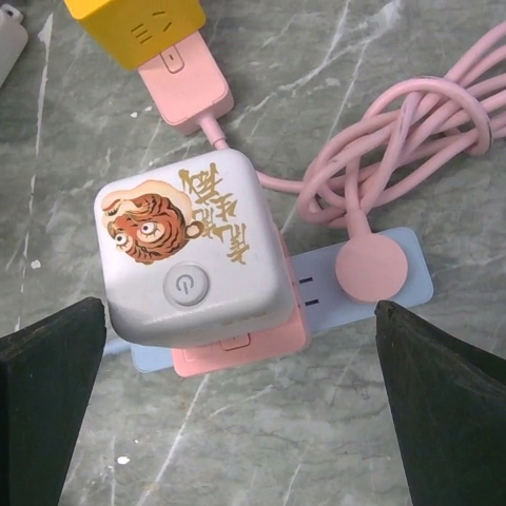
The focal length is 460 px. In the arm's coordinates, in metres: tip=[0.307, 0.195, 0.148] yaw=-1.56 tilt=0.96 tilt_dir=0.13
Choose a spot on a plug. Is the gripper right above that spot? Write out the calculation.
Plug: at (134, 26)
Where the gripper would land: (238, 308)
Error right in the image ~ -0.073 m
Error up in the image ~ 0.146 m
Image right, in the arm's axes = (cos(yaw), sin(yaw)) = (cos(-1.56), sin(-1.56)) = (0.011, -1.000)
Image up, in the arm's axes = (-sin(yaw), cos(yaw)) = (1.000, 0.011)
Move = error right * image right + error up * image up = -0.073 * (0.011, -1.000) + 0.146 * (1.000, 0.011) = (0.145, 0.075) m
Target = tip + move = (0.307, 0.195) + (0.145, 0.075) = (0.452, 0.270) m
Length of the move = sqrt(0.145**2 + 0.075**2) = 0.163 m
Lined up (within 0.02 m)? 0.163 >= 0.02, so no
